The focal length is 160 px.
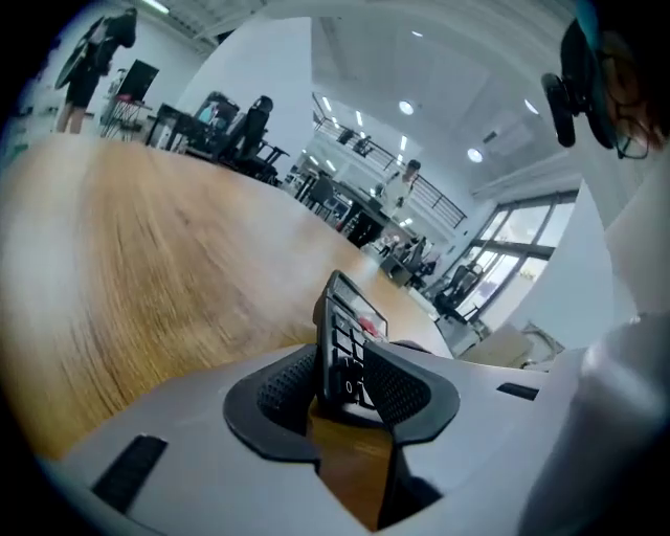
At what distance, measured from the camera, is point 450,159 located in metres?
4.246

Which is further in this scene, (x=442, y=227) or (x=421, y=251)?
(x=442, y=227)

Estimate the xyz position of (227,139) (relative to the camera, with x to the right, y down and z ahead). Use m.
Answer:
(-0.962, -1.098, 0.981)

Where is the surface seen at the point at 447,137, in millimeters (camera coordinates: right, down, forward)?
(3521, -4201, 3692)

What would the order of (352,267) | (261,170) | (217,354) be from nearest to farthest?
1. (217,354)
2. (352,267)
3. (261,170)

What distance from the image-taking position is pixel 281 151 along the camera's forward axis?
5.153 ft

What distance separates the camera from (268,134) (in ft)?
8.799

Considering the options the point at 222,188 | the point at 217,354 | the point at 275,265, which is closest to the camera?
the point at 217,354

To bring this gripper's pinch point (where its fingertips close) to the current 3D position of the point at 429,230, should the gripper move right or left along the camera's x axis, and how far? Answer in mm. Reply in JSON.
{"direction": "right", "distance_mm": 3344}

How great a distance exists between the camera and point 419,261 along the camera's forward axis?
110.01 inches

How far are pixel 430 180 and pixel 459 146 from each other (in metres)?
1.585

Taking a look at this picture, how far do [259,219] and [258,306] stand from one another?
23.5 centimetres

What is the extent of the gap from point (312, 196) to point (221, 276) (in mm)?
2601

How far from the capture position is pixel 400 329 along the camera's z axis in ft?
1.055

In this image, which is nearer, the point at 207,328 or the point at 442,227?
the point at 207,328

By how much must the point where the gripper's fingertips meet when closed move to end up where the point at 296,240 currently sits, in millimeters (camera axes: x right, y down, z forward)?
(-106, -114, 247)

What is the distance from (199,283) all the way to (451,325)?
9.318 feet

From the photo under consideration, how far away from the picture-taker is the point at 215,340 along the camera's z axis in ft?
0.297

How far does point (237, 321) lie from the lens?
114 millimetres

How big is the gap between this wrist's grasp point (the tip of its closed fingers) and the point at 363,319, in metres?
0.034

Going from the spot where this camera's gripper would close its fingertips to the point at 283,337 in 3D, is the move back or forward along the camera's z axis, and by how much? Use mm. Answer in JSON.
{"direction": "forward", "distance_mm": 24}

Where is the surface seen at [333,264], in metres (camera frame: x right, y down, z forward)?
(-0.014, -0.005, 0.385)

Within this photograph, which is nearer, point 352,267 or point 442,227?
point 352,267

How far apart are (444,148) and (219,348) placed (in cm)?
678.8

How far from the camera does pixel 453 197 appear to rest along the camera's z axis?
189.57 inches

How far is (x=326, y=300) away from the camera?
0.405ft

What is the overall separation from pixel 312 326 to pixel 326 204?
2.578 metres
